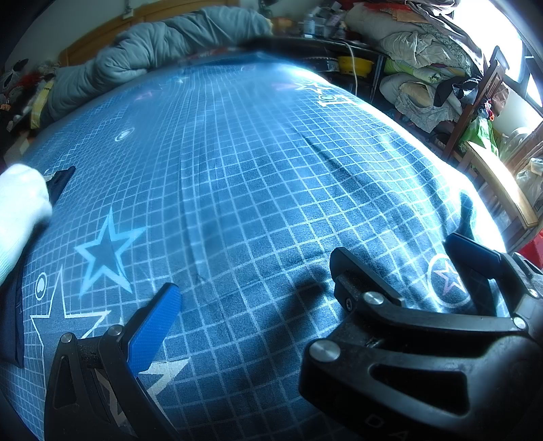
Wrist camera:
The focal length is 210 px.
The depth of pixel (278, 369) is 8.1 centimetres.
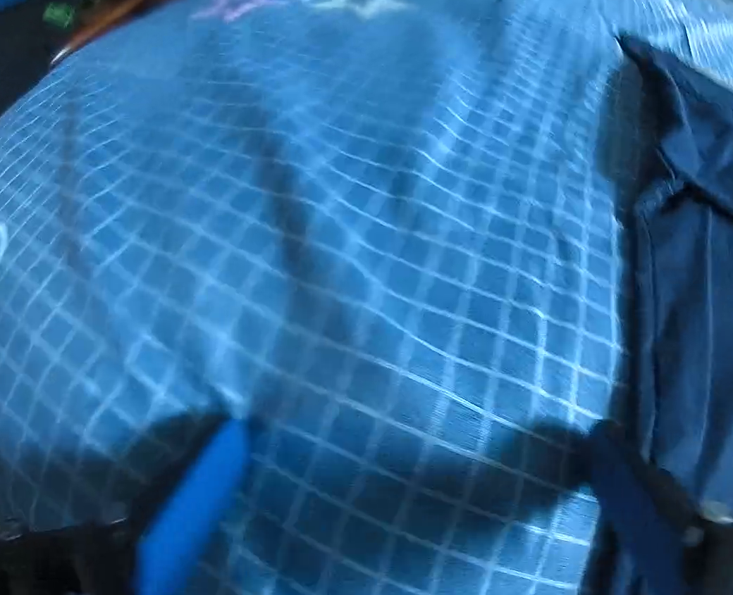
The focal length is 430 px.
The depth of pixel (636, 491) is 7.4 centimetres.
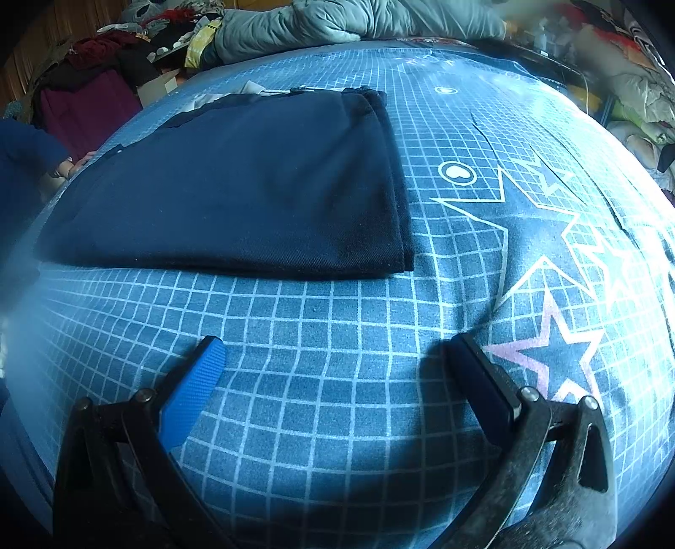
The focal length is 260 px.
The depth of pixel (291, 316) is 10.6 centimetres.
